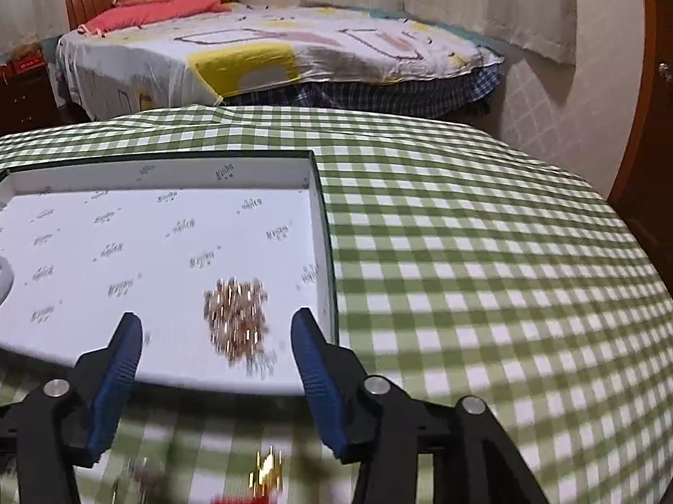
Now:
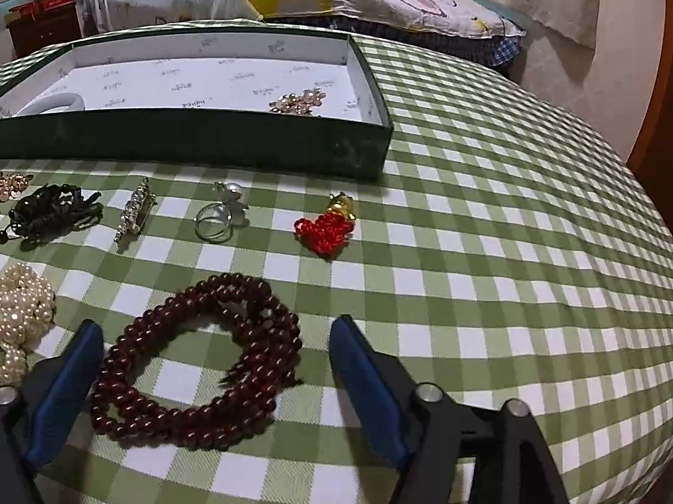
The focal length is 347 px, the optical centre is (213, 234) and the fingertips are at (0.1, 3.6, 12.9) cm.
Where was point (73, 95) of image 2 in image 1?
[2, 258]
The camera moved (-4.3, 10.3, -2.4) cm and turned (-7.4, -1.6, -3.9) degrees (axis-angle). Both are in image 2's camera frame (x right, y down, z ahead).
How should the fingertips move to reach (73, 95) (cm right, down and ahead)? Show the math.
Same point in image 1: (2, 258)
Lens distortion: too large to triangulate
Estimated depth ~ 27.8 cm
Right of the camera ~ -12.7 cm
Down from the camera ~ -12.7 cm
Offset = (right, down, depth) - fingertips = (-12.7, -12.7, 27.8) - (0.1, 3.6, 12.9) = (-12.8, -16.3, 14.9) cm
If I closed now, would that point be between the fingertips? no
